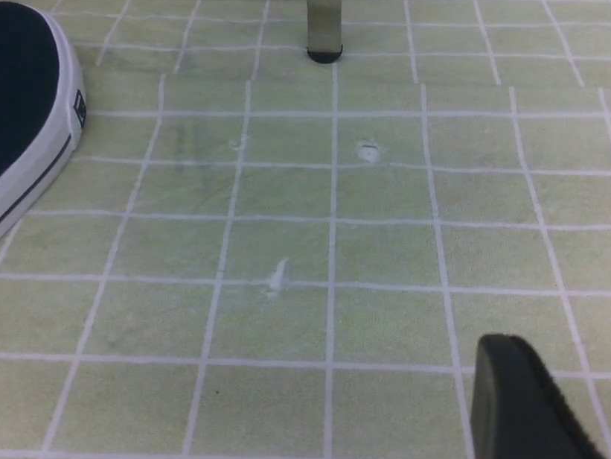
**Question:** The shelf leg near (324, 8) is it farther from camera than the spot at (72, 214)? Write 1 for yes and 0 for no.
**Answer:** 1

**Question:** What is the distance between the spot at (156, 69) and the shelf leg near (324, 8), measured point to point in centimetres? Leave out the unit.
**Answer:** 12.0

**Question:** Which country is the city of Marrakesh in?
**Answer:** Morocco

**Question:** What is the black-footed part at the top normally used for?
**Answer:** It normally holds up a piece of furniture or equipment.

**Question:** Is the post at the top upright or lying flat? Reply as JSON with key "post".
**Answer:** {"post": "upright"}

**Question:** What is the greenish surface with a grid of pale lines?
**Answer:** A tiled floor

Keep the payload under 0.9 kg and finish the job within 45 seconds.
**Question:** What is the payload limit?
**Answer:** 0.9 kg

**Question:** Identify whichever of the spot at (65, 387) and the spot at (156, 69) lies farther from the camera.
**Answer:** spot at (156, 69)

